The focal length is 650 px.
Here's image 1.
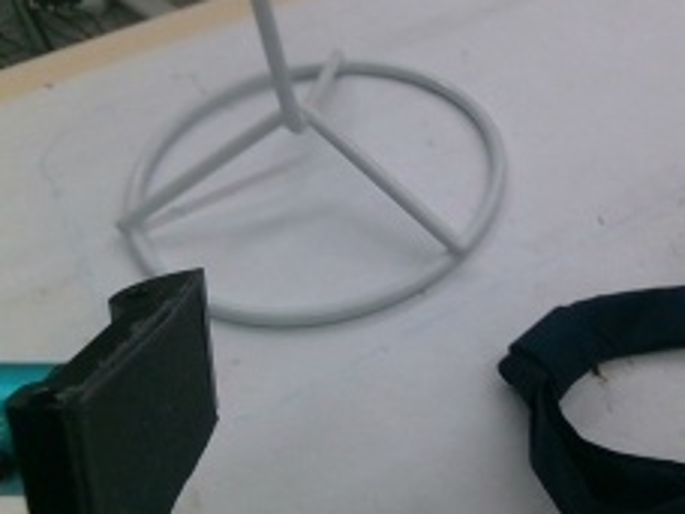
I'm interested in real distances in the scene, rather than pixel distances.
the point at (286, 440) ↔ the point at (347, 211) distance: 87 millimetres
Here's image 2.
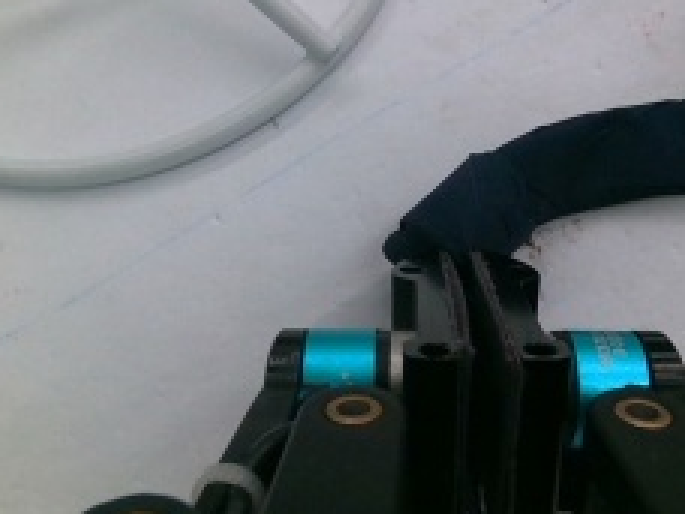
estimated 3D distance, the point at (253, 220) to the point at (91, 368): 40 millimetres
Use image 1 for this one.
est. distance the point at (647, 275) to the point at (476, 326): 56 millimetres
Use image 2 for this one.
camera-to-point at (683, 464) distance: 58 millimetres
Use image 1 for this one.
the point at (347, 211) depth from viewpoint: 231 millimetres
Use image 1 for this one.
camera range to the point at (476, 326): 191 millimetres
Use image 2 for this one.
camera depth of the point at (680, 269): 115 millimetres
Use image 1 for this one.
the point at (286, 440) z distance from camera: 177 millimetres
